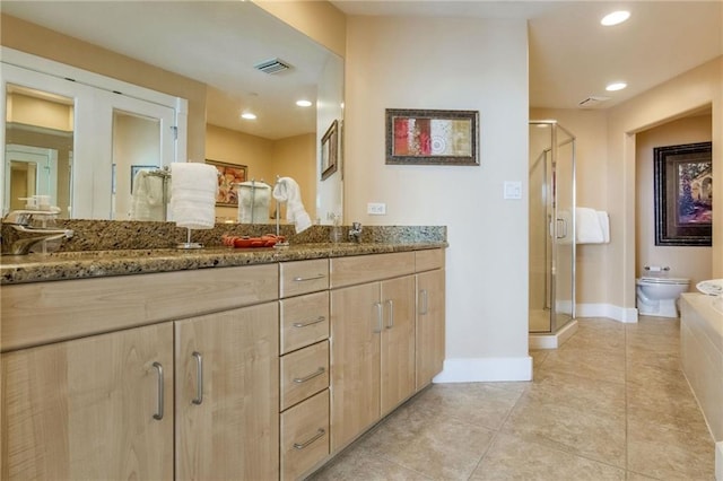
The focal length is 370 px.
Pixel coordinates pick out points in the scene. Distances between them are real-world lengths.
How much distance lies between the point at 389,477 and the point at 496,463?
45 centimetres

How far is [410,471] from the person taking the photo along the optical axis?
4.75 feet

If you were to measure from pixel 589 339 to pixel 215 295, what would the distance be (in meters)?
3.43

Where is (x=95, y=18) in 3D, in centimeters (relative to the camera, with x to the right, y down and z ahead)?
(-95, -79, 130)

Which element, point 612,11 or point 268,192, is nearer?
point 268,192

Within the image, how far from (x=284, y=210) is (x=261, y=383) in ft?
3.44

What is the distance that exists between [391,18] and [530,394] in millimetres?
2476

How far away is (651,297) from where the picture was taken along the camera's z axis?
4.07m

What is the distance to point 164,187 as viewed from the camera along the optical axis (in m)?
1.48

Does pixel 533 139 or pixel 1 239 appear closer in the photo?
pixel 1 239

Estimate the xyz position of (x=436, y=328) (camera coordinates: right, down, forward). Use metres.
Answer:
(0.45, 0.53, 2.20)

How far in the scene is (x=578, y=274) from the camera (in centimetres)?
419

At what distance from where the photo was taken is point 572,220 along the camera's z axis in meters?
3.75

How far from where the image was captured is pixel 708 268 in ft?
13.5

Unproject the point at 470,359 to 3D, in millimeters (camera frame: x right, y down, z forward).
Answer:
(709, 775, 2383)

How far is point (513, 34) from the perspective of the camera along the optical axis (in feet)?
7.84

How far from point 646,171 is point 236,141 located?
4.83 metres

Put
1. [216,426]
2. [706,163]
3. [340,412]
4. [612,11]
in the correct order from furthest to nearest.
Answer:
[706,163], [612,11], [340,412], [216,426]

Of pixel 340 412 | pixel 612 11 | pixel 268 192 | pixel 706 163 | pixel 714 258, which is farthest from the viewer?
pixel 706 163

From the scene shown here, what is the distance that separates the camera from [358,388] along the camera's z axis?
5.09ft

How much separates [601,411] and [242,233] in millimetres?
2075

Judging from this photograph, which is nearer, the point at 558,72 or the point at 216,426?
the point at 216,426

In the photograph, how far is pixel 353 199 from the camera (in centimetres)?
237
